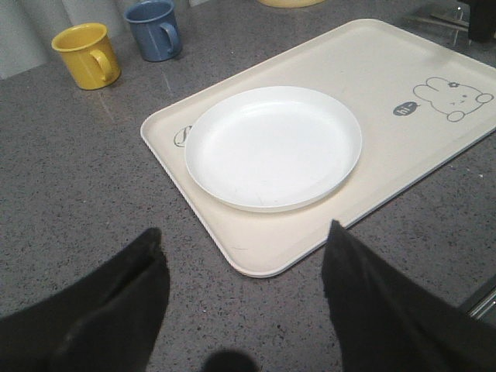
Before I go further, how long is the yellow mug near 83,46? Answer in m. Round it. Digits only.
0.09
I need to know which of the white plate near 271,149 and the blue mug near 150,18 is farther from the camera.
blue mug
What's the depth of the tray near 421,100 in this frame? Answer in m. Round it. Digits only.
0.43
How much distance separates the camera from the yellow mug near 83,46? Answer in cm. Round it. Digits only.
55
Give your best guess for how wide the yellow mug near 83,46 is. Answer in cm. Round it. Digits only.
6
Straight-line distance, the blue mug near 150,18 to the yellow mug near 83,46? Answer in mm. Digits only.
106
